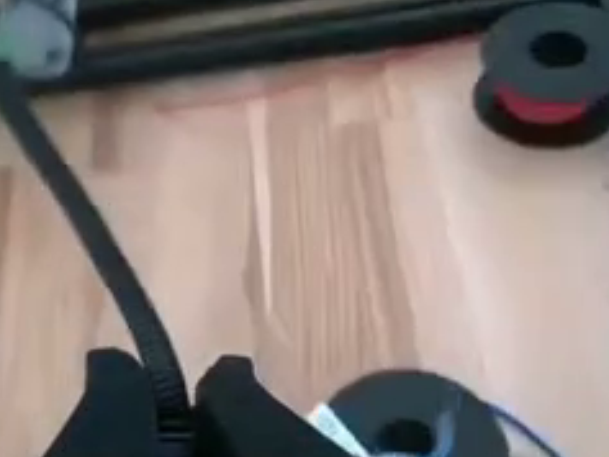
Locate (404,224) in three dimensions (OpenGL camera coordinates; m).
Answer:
(0.042, 0.001, -0.397)

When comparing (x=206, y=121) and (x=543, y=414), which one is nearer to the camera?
(x=543, y=414)

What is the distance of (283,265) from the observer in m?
0.384

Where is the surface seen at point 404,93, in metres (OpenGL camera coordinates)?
(0.047, 0.067, -0.443)

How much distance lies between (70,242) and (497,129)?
210mm

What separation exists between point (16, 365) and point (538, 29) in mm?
289

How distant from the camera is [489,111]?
429 millimetres

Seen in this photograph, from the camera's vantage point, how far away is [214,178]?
0.414 metres

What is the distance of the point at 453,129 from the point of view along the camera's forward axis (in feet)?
1.403

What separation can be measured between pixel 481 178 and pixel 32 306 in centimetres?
21.6

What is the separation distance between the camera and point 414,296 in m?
0.375

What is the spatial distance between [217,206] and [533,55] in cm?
16.4

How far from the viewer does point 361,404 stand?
1.024ft

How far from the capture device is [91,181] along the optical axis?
16.33 inches

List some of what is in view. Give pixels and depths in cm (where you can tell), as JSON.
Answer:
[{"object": "tape roll", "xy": [407, 427], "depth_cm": 31.0}, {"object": "black ziptie", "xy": [32, 155]}]

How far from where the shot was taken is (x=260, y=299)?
37.5 centimetres

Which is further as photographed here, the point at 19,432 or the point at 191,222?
the point at 191,222

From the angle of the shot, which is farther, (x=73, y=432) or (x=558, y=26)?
(x=558, y=26)
